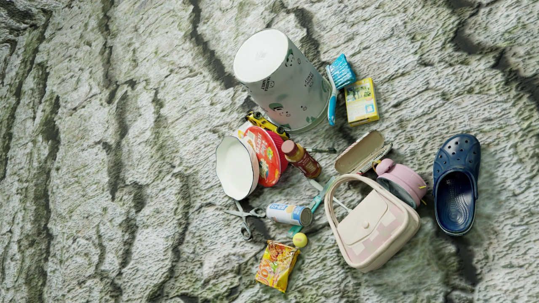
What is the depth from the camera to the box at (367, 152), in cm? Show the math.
Opposite edges: (339, 173), (384, 138)
Physical size across the line of sight ≈ 15.6 cm
Size in the image = sqrt((384 - 339)^2 + (173 - 138)^2) = 57 px
Focal length ≈ 390 px
Depth = focal length * physical size / size in the image = 390 * 15.6 / 57 = 106.7 cm
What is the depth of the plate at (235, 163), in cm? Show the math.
Opposite edges: (236, 137), (237, 200)
Physical size across the line of sight ≈ 20.1 cm
Size in the image = sqrt((237 - 236)^2 + (200 - 137)^2) = 63 px
Depth = focal length * physical size / size in the image = 390 * 20.1 / 63 = 124.4 cm
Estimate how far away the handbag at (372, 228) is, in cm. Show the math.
Opposite edges: (331, 184), (399, 250)
Physical size across the line of sight ≈ 23.6 cm
Size in the image = sqrt((399 - 331)^2 + (250 - 184)^2) = 95 px
Depth = focal length * physical size / size in the image = 390 * 23.6 / 95 = 96.9 cm
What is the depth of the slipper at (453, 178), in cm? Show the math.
Opposite edges: (459, 134), (451, 235)
Physical size across the line of sight ≈ 23.9 cm
Size in the image = sqrt((459 - 451)^2 + (235 - 134)^2) = 101 px
Depth = focal length * physical size / size in the image = 390 * 23.9 / 101 = 92.3 cm
